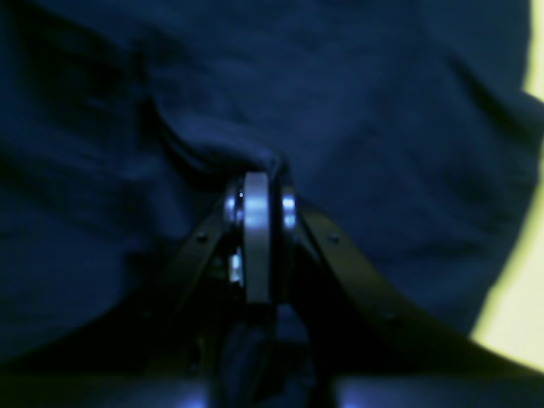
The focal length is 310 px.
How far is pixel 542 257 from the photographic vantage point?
0.284 meters

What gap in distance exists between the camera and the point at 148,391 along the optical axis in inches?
1.41

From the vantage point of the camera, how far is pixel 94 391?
3.5 centimetres

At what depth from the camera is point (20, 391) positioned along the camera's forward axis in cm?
3.5

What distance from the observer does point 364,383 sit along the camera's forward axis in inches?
1.44

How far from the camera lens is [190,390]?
3.6 cm

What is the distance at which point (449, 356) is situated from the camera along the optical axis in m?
0.050

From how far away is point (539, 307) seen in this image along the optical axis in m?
0.283

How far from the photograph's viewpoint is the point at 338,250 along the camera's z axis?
77 millimetres
